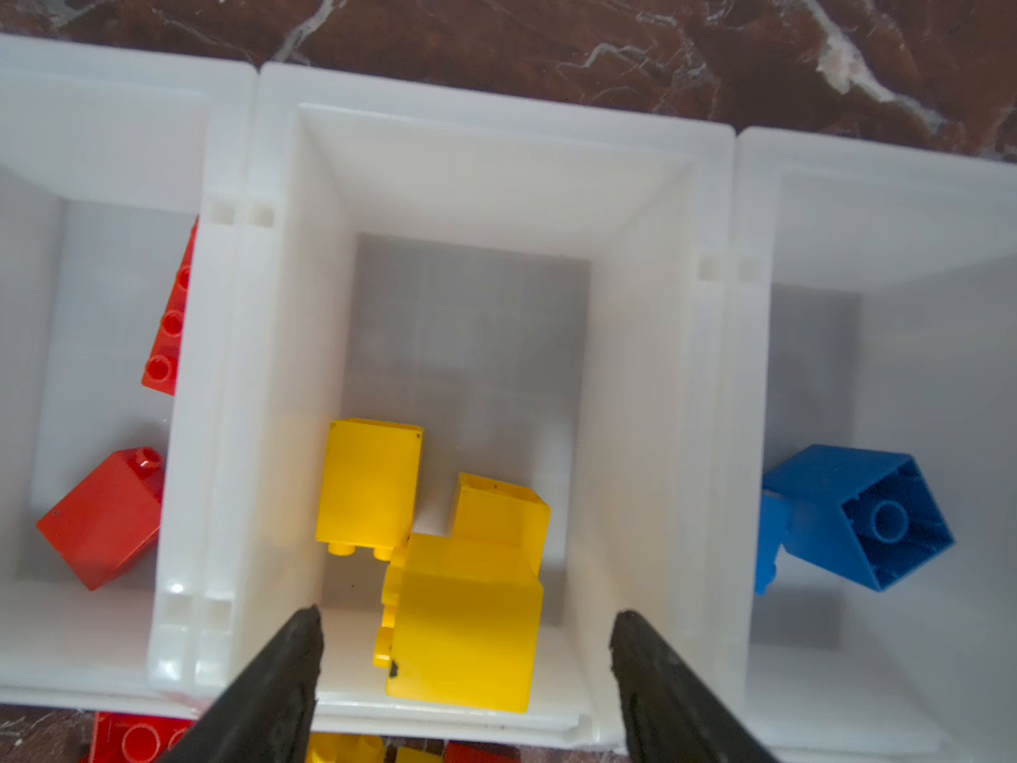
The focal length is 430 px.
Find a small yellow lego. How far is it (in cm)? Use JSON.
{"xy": [372, 456], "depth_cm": 14.5}
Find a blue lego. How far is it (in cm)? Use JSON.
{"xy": [868, 528], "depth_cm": 14.4}
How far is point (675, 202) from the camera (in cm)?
11.6
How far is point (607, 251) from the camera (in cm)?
16.5
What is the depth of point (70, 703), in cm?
14.3
